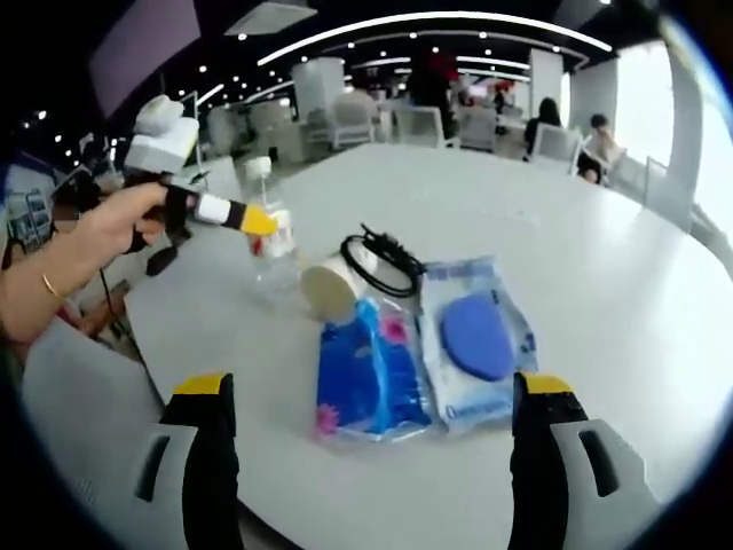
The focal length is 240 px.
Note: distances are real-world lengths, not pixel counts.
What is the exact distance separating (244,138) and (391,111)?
3.799 metres

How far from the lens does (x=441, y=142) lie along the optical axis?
6.353 ft

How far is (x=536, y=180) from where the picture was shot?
614mm

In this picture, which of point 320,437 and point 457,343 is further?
point 457,343

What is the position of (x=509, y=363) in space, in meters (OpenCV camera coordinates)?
(0.132, 0.089, 0.193)

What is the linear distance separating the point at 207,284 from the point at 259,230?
0.702 ft

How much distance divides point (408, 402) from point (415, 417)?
1.7 centimetres

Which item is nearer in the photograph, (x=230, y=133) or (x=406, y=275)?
(x=406, y=275)

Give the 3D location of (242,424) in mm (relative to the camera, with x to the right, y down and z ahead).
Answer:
(-125, 149, 176)

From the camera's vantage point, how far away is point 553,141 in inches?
52.74

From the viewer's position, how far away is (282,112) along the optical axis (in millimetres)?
4188

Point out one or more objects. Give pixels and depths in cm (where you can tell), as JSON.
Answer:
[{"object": "coiled black cable", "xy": [384, 261]}, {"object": "blue tissue pack", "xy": [372, 372], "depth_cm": 18.5}, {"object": "paper cup", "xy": [328, 289], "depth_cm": 25.2}, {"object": "blue lid", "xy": [475, 338], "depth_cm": 21.9}]

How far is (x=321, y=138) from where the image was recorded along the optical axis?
10.969 feet

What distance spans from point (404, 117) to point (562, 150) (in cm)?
153.9

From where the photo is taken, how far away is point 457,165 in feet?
2.338

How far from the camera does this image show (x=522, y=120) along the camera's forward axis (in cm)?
371.5

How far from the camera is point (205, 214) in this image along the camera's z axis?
16.9cm

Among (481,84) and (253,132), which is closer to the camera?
(481,84)
